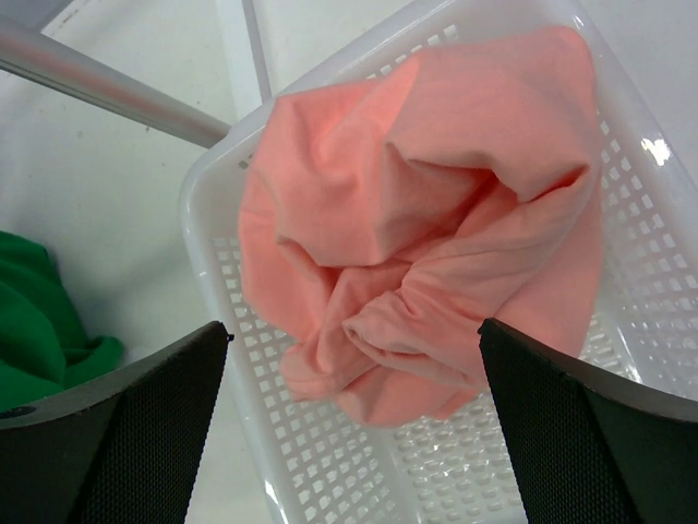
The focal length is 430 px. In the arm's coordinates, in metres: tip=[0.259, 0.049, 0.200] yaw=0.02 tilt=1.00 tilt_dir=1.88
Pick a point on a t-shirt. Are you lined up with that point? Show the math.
T-shirt: pixel (424, 218)
Where the gripper would land if lowered vertically: (412, 313)
Offset right in the picture ≈ 0.006 m
Offset up in the picture ≈ 0.046 m
Picture right, in the arm's axes = (cos(yaw), sin(yaw)) = (cos(0.02), sin(0.02)) = (1.000, 0.020)
Picture up, in the arm's axes = (-sin(yaw), cos(yaw)) = (-0.020, 1.000)
Move = offset right × picture right + offset up × picture up = 0.006 × (1.000, 0.020) + 0.046 × (-0.020, 1.000) = (0.005, 0.046) m
New position = tip + move = (0.259, 0.049) + (0.005, 0.046) = (0.264, 0.095) m
Length of the move = √(0.005² + 0.046²) = 0.046 m
Lined up (within 0.02 m)? 0.046 ≥ 0.02, so no
